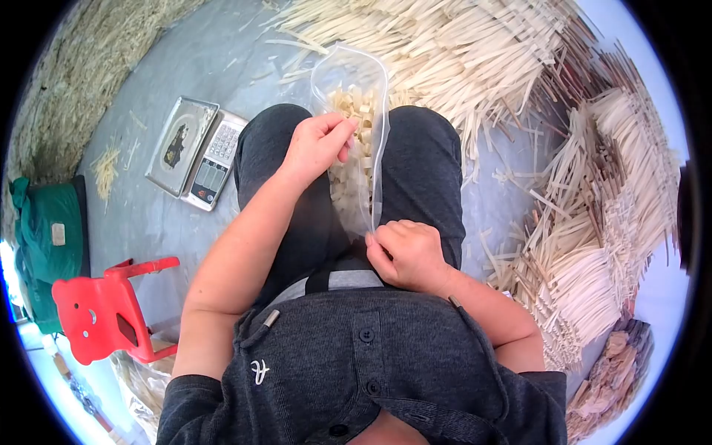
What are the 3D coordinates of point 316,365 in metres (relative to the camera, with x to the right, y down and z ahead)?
(-0.024, 0.114, 0.148)

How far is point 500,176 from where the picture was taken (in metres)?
0.736

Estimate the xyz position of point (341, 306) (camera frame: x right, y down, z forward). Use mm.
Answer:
(-6, 77, 190)

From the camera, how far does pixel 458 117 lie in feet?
2.280

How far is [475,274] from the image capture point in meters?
0.744

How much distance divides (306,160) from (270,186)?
5.4cm

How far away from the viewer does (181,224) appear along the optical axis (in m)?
0.688

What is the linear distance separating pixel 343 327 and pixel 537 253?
2.810ft

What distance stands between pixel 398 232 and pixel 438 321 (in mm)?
121

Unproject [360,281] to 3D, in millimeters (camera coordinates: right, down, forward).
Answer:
(16, 85, 299)

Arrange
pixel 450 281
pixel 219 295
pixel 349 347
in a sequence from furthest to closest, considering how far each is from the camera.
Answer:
1. pixel 450 281
2. pixel 219 295
3. pixel 349 347

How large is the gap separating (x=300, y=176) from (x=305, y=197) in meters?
0.098

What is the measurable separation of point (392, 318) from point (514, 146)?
0.951 m

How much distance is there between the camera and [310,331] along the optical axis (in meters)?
0.169

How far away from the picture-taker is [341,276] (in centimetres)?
30.7

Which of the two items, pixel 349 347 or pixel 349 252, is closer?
pixel 349 347

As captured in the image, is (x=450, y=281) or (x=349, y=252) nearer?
(x=450, y=281)

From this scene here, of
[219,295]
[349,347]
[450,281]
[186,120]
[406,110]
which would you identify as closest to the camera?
[349,347]

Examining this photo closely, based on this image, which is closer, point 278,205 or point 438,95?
point 278,205

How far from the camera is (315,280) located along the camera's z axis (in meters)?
0.301

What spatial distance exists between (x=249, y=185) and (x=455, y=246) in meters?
0.342

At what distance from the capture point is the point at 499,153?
73.2 cm

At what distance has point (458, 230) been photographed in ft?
1.115
